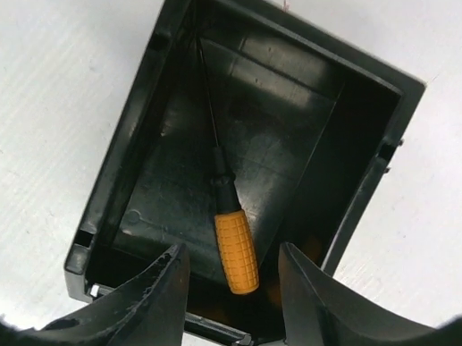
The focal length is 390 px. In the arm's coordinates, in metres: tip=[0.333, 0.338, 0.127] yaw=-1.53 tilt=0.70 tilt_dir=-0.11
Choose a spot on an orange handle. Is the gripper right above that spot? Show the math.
Orange handle: pixel (233, 232)
Spot straight below the gripper: (217, 204)
Error right in the image ≈ 0.009 m
Error up in the image ≈ -0.016 m
Image right, in the arm's axes = (cos(yaw), sin(yaw)) = (cos(-1.53), sin(-1.53)) = (0.041, -0.999)
Image up, in the arm's axes = (-sin(yaw), cos(yaw)) = (0.999, 0.041)
Move = error right * image right + error up * image up = 0.009 * (0.041, -0.999) + (-0.016) * (0.999, 0.041) = (-0.016, -0.010) m
Target = tip + move = (0.333, 0.338) + (-0.016, -0.010) = (0.317, 0.328) m
Length of the move = sqrt((-0.016)^2 + (-0.010)^2) = 0.019 m
Lined up (within 0.02 m)? 0.019 < 0.02, so yes
